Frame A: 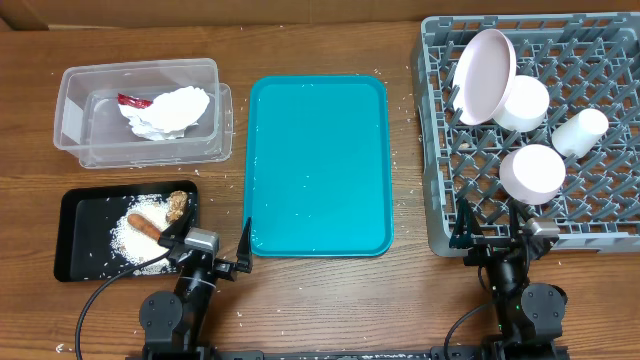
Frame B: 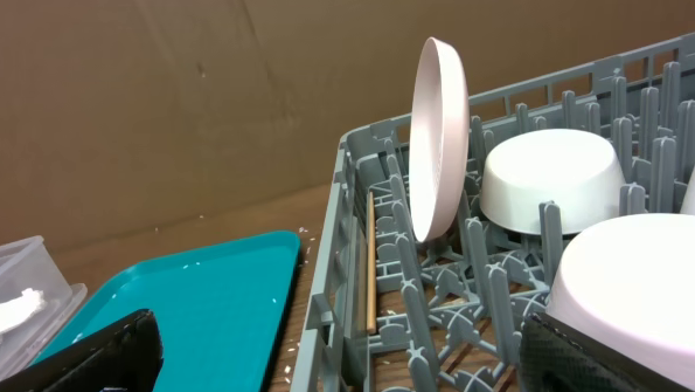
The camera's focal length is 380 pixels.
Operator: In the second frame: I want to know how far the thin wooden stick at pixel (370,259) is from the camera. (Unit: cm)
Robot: 38.6
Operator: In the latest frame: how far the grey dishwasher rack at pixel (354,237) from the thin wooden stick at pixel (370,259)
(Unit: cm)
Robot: 3.5
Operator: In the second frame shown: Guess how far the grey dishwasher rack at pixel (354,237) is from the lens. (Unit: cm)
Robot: 36.7
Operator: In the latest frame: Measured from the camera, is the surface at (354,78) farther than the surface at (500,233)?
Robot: yes
